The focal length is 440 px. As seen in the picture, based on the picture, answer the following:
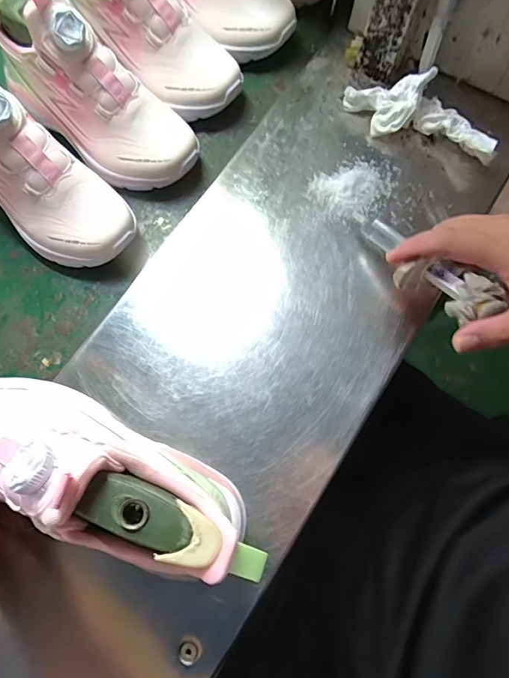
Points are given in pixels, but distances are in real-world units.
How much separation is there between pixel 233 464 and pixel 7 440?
167mm

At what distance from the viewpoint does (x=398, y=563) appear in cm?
32.7

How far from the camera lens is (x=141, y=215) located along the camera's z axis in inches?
17.68

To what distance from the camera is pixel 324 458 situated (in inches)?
13.79

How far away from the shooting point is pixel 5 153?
0.36 metres

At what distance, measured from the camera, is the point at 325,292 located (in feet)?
1.30

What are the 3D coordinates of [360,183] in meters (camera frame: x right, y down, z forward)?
(0.099, -0.147, 0.428)

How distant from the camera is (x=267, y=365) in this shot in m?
0.38

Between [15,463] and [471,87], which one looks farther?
[471,87]

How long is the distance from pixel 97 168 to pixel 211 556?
0.39 meters

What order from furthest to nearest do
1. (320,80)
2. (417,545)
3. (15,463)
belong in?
(320,80)
(417,545)
(15,463)

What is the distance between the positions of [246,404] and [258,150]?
0.826 feet

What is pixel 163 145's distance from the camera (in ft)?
1.38

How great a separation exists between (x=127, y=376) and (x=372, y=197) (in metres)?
0.28

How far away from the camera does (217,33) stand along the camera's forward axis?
48.0 cm

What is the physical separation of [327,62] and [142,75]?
19.5 centimetres

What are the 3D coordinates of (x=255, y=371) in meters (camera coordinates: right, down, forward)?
(0.000, 0.029, 0.374)

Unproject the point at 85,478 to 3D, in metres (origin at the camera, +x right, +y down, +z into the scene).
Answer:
(-0.088, 0.073, 0.221)

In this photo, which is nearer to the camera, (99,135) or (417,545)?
(417,545)

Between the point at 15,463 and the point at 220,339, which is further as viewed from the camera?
the point at 220,339

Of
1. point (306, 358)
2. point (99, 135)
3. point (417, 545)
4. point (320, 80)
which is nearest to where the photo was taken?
point (417, 545)

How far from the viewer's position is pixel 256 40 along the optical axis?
47.2 centimetres

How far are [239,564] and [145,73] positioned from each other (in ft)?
1.54
